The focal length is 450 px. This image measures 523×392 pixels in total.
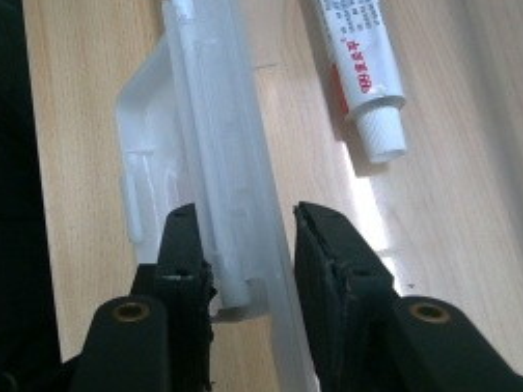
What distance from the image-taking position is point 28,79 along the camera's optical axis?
0.284 metres

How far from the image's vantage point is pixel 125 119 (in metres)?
0.133

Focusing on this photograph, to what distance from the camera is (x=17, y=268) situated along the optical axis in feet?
0.677

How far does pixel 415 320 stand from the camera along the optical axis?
0.227 ft

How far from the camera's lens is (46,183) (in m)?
0.180

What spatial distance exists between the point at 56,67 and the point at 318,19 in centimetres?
11.3

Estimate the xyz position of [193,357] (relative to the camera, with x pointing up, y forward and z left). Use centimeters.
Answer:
(-2.8, 7.5, 1.2)

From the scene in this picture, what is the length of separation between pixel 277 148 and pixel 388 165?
0.142ft

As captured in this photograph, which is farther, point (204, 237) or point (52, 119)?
point (52, 119)

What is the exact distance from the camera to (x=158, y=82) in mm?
122

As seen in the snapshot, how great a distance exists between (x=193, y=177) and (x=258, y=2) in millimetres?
138

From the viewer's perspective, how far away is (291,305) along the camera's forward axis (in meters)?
0.066

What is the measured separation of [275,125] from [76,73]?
9.0 cm

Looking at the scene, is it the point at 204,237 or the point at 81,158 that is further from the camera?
the point at 81,158

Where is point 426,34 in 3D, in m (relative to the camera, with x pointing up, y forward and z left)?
(0.065, 0.190, -0.065)

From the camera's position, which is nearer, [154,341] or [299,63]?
[154,341]

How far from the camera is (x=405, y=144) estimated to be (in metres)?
0.181

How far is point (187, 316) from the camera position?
73mm

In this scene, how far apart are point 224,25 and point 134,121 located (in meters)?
0.059

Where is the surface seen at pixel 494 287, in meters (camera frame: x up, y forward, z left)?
(-0.033, 0.171, -0.083)

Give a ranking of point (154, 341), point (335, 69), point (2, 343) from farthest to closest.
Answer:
point (2, 343) > point (335, 69) > point (154, 341)

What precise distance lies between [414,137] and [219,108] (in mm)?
119

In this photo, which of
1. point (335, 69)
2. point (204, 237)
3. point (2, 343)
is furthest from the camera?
point (2, 343)
